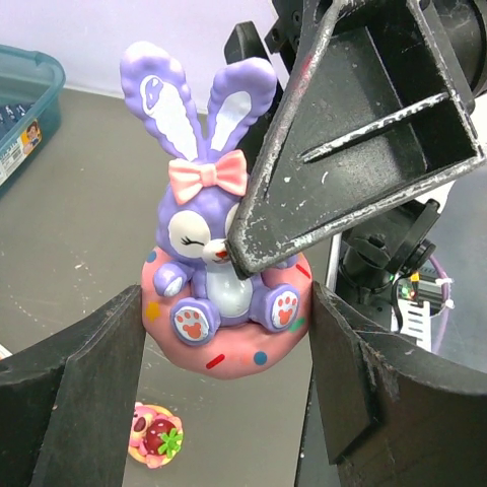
Is the fingertip distance to the bunny shorter than 0.08 metres? Format: JSON
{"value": true}
Relative to the hand, does the toy at (156, 430) fall on the left or right? Format: JSON
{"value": "left"}
Depth to the toy at (156, 430), please. (in meters) Format: JSON
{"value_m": 0.360}
